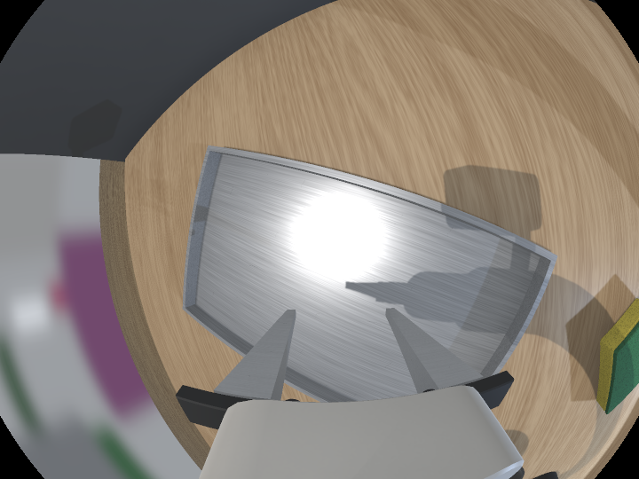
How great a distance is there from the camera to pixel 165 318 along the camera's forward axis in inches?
10.52

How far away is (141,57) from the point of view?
0.13 m

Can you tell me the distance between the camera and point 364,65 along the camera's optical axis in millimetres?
140

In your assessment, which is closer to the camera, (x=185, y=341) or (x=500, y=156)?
(x=500, y=156)

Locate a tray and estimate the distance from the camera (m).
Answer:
[351,273], 0.156 m

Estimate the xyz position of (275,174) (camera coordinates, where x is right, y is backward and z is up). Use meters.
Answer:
(-0.035, -0.172, 0.052)

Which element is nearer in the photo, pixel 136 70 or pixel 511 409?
pixel 511 409

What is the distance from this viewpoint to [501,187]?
0.375 feet

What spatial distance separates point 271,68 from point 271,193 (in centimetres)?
12.7

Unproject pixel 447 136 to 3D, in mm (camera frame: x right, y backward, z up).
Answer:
(86, -125, 70)

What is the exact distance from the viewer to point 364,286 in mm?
153

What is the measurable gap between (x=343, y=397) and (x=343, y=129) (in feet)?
0.72

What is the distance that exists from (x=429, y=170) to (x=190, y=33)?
0.855 feet

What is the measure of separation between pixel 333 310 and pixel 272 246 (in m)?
0.07

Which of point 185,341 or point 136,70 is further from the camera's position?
point 185,341

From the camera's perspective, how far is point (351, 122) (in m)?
0.15

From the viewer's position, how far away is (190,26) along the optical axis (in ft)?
0.41

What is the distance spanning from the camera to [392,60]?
0.430ft
